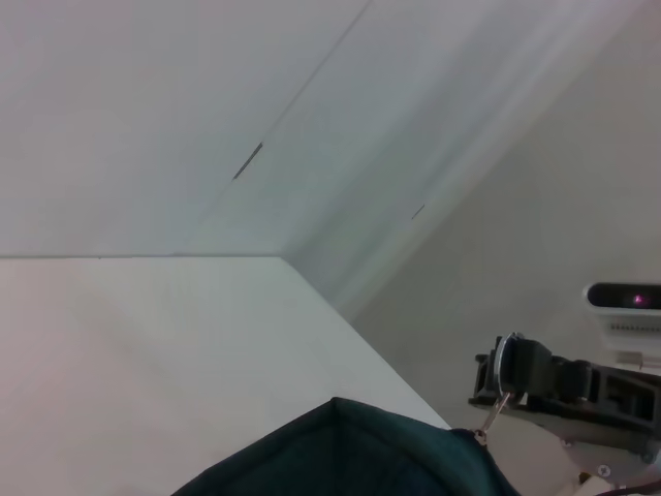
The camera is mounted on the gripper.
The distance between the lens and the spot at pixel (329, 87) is 23.0 inches.
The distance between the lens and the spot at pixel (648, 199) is 55.3 inches.
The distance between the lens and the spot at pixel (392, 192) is 39.6 inches.
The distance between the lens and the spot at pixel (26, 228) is 17.0 inches.
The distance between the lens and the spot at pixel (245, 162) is 22.8 inches.
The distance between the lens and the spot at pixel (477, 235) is 58.4 inches.
